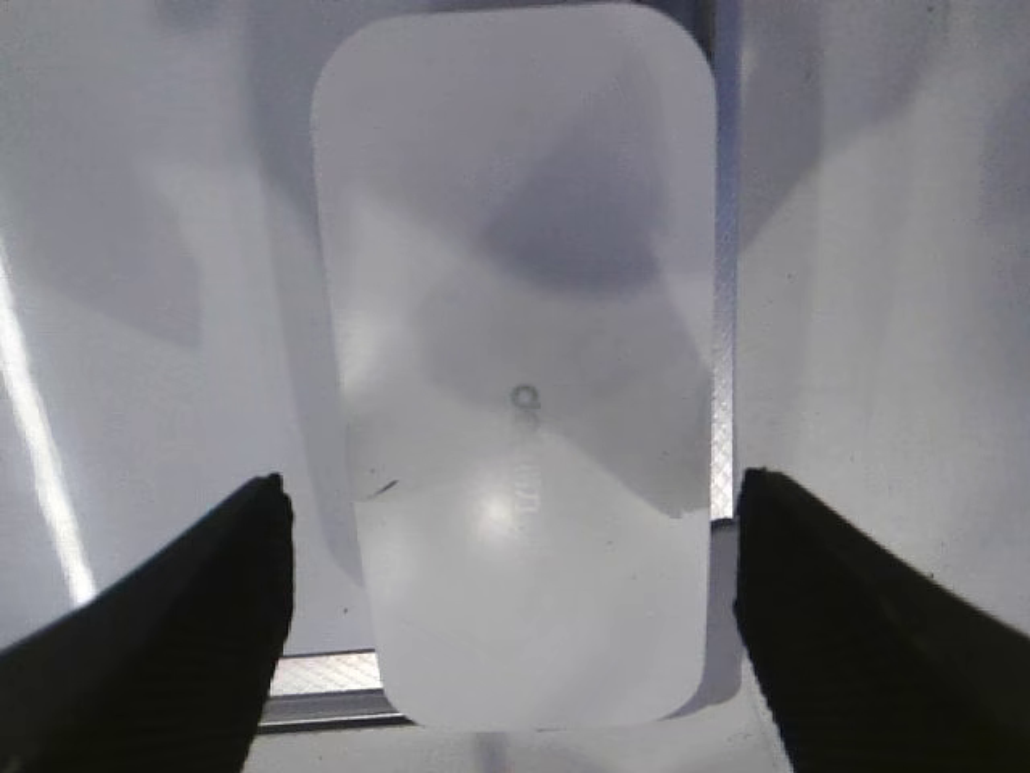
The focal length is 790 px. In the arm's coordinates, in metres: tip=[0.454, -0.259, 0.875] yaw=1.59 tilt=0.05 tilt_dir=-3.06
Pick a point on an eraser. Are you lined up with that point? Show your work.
Eraser: pixel (517, 355)
Spot straight below the gripper: (510, 479)
Gap right in the image ≈ 0.001 m
Gap up in the image ≈ 0.022 m
Image right, in the arm's axes = (cos(yaw), sin(yaw)) = (cos(1.59), sin(1.59)) = (-0.019, 1.000)
Image up, in the arm's axes = (-sin(yaw), cos(yaw)) = (-1.000, -0.019)
Move = gap right · image right + gap up · image up = 0.001 · (-0.019, 1.000) + 0.022 · (-1.000, -0.019) = (-0.022, 0.001) m
Target = tip + move = (0.454, -0.259) + (-0.022, 0.001) = (0.432, -0.258) m
Distance to move = √((-0.022)² + 0.001²) = 0.022 m
Lined up (within 0.02 m)? 0.022 ≥ 0.02, so no
